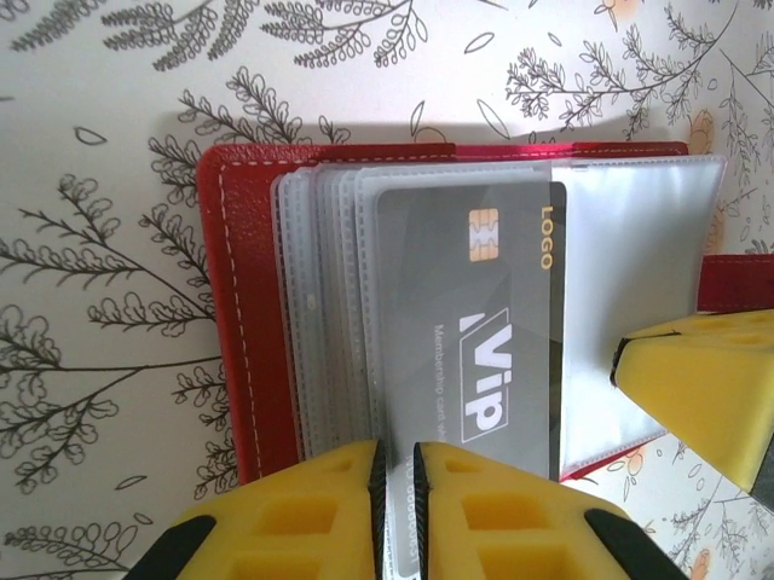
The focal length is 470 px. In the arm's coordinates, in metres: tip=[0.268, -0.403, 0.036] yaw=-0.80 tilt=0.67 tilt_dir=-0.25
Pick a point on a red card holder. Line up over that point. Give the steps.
Red card holder: at (237, 174)
Going straight down, the gripper lands at: (395, 459)
Error right in the image ≈ -0.026 m
Error up in the image ≈ 0.057 m
Image right, in the arm's axes = (cos(yaw), sin(yaw)) = (cos(-0.80), sin(-0.80)) = (0.697, -0.717)
Image up, in the arm's axes = (-sin(yaw), cos(yaw)) = (0.717, 0.697)
Move = error right × image right + error up × image up = -0.026 × (0.697, -0.717) + 0.057 × (0.717, 0.697) = (0.023, 0.058) m
New position = tip + move = (0.268, -0.403) + (0.023, 0.058) = (0.291, -0.345) m
Distance to move = √(0.023² + 0.058²) = 0.062 m
Already lined up (within 0.02 m)? 0.062 ≥ 0.02, so no
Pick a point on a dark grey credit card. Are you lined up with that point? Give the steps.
Dark grey credit card: at (472, 254)
Going straight down, the gripper lands at: (395, 459)
Error right in the image ≈ 0.018 m
Error up in the image ≈ 0.041 m
Image right, in the arm's axes = (cos(yaw), sin(yaw)) = (cos(-0.80), sin(-0.80)) = (0.697, -0.717)
Image up, in the arm's axes = (-sin(yaw), cos(yaw)) = (0.717, 0.697)
Move = error right × image right + error up × image up = 0.018 × (0.697, -0.717) + 0.041 × (0.717, 0.697) = (0.042, 0.016) m
New position = tip + move = (0.268, -0.403) + (0.042, 0.016) = (0.310, -0.387) m
Distance to move = √(0.042² + 0.016²) = 0.045 m
Lined up (within 0.02 m)? 0.045 ≥ 0.02, so no
